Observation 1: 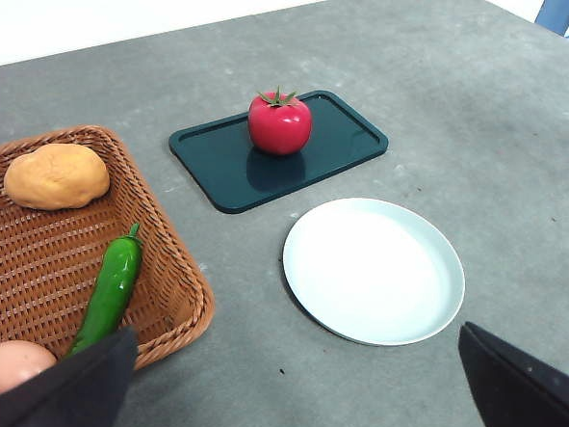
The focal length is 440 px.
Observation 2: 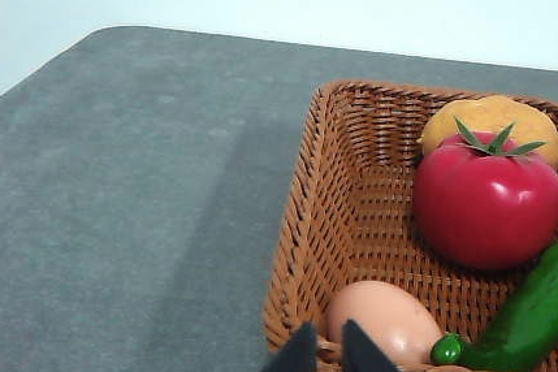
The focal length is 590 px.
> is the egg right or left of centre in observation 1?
Left
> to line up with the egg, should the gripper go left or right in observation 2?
Right
